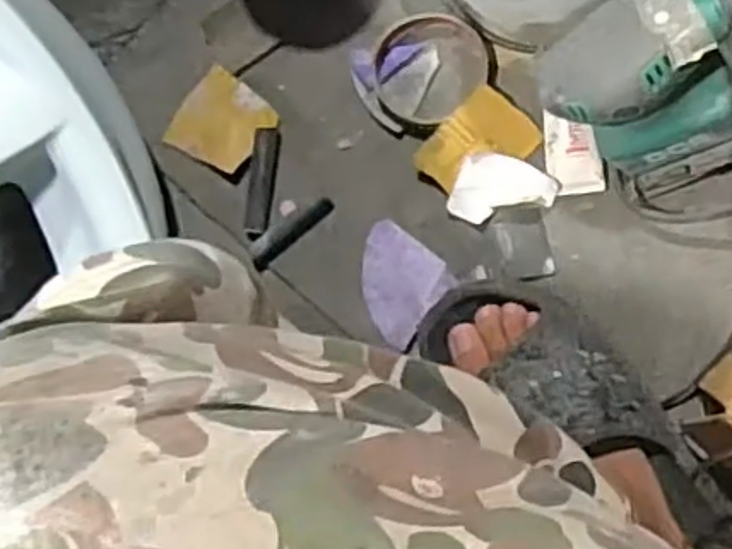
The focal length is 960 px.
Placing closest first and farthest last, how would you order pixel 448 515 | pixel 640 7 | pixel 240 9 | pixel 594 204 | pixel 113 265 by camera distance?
pixel 448 515
pixel 113 265
pixel 640 7
pixel 594 204
pixel 240 9

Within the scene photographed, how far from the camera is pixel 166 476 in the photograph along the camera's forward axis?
252 mm

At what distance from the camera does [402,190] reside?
0.688 meters

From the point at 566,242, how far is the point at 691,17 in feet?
0.680

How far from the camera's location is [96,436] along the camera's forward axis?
252mm

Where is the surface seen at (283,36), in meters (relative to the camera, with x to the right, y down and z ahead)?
(-0.062, -0.180, 0.721)

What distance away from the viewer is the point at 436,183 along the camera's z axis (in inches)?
26.56

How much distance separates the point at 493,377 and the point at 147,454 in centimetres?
38.1

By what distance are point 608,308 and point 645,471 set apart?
0.389 ft

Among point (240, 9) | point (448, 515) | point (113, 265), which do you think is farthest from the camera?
point (240, 9)

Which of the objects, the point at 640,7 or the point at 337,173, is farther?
the point at 337,173

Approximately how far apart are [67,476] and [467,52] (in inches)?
19.82

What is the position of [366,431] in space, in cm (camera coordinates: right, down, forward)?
(0.1, 4.6, 28.6)

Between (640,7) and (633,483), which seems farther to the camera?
(633,483)

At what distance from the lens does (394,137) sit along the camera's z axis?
692 mm

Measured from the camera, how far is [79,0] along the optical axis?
0.756m

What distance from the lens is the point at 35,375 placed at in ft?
0.873

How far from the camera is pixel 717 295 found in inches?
24.68

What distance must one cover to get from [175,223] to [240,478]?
0.494 m

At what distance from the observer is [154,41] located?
753 millimetres

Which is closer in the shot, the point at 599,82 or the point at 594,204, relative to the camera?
the point at 599,82

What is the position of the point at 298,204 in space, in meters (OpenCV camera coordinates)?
(-0.048, -0.052, 0.700)

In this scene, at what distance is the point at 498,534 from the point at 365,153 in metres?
0.441
